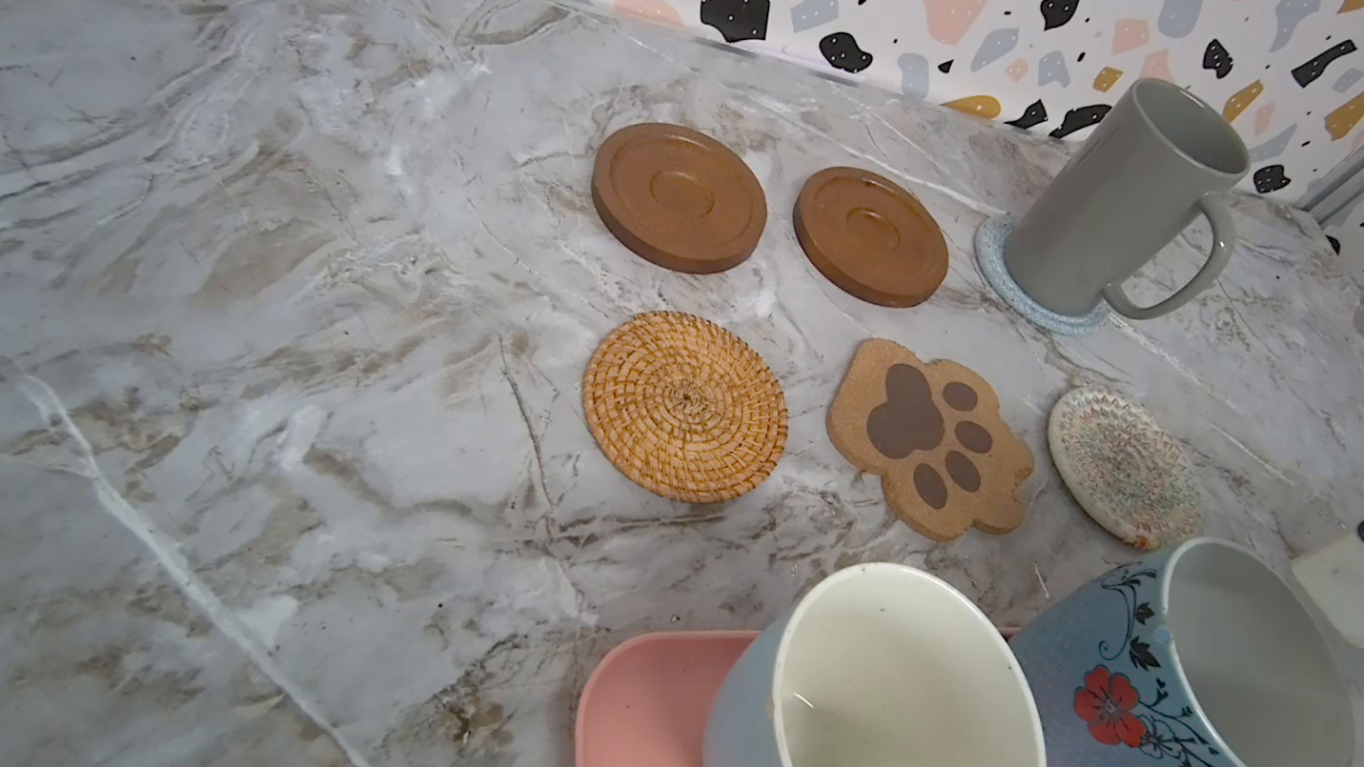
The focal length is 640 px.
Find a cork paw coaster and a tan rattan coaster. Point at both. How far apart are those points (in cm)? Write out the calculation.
Cork paw coaster: at (917, 427), depth ≈ 35.9 cm
Tan rattan coaster: at (682, 395), depth ≈ 32.4 cm
Difference across the image ≈ 13.1 cm
Depth difference = 35.9 − 32.4 = 3.5 cm
Distance = √(difference across the image² + depth difference²) = √(13.1² + 3.5²) = 13.6 cm
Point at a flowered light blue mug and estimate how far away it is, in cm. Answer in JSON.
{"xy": [1133, 705], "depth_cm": 21.3}
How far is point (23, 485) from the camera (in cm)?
23.1
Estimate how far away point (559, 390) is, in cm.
31.1
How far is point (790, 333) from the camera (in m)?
0.373
